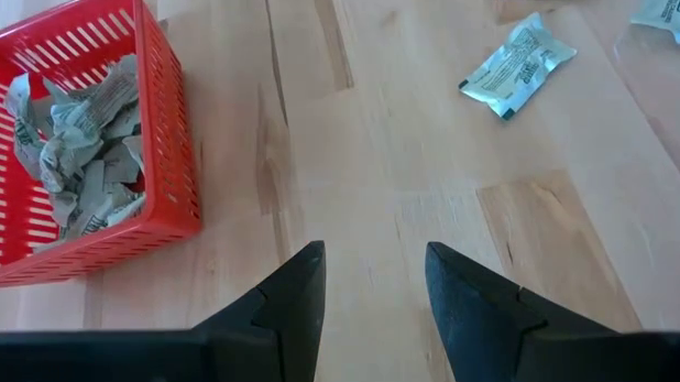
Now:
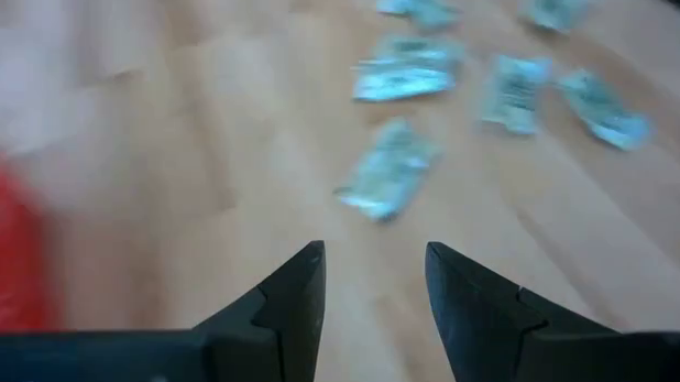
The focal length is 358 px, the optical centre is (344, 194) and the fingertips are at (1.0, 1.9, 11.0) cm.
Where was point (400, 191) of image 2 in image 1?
[524, 91]
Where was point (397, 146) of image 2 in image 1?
[528, 45]
